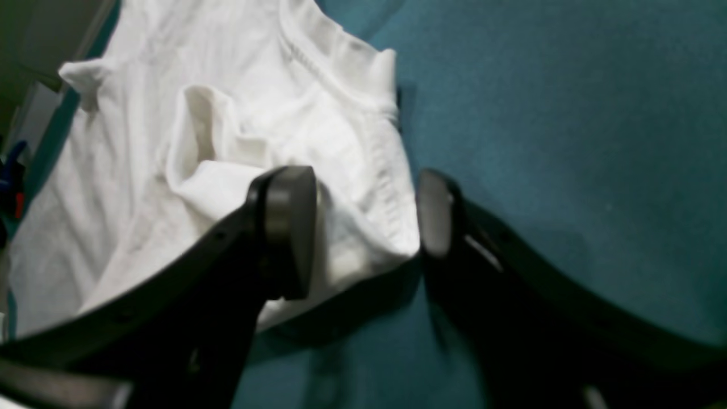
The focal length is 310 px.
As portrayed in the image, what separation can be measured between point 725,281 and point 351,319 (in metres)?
0.11

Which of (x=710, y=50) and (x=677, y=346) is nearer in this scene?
(x=677, y=346)

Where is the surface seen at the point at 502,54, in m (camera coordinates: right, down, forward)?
(0.052, -0.057, 0.118)

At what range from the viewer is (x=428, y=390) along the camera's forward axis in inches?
4.30

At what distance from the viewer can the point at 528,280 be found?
0.205 feet

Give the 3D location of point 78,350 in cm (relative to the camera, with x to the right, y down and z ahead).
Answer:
(-4.3, 2.2, 4.7)

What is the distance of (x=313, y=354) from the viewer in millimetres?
137

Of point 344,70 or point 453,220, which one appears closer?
point 453,220

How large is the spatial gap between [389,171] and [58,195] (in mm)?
441

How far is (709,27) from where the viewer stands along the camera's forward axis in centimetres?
8.6

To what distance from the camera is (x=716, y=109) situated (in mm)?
83

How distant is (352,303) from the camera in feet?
0.43

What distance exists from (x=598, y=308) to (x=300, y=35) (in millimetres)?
147

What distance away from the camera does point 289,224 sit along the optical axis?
8.3cm

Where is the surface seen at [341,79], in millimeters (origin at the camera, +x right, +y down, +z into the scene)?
(-9, -51, 126)

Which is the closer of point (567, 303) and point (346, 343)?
point (567, 303)

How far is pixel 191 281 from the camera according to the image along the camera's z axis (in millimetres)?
64

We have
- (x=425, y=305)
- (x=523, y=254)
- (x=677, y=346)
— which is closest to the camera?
(x=677, y=346)

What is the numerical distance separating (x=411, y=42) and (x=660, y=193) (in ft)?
0.36

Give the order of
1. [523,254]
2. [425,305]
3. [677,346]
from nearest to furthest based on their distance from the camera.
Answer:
[677,346], [523,254], [425,305]

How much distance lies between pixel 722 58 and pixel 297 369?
18.2cm

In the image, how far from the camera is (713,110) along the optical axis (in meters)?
0.08

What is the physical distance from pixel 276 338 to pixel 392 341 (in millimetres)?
62
